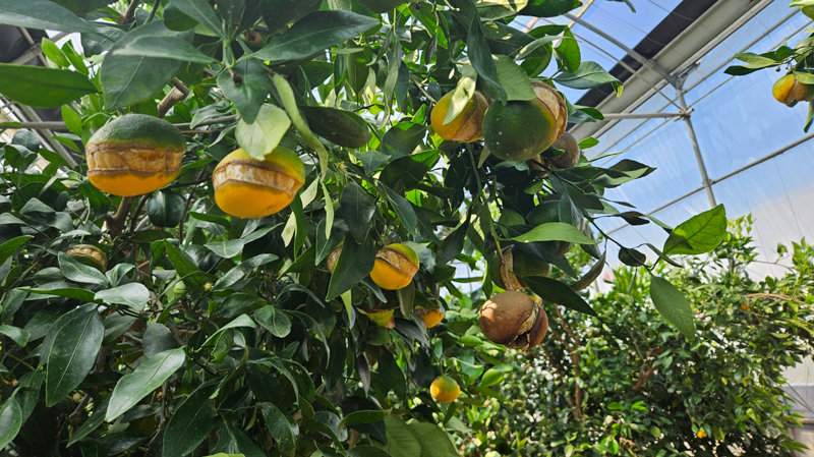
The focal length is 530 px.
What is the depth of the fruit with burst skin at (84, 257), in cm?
69.3
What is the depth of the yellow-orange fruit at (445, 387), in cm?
95.8
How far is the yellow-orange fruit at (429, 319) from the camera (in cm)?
81.6
